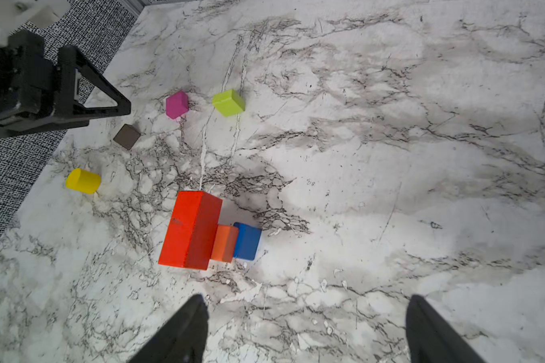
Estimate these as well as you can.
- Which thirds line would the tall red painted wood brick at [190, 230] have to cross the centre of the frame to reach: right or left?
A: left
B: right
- B
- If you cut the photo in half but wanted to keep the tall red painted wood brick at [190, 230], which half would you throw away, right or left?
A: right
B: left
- A
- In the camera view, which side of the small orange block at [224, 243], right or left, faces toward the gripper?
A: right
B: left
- A
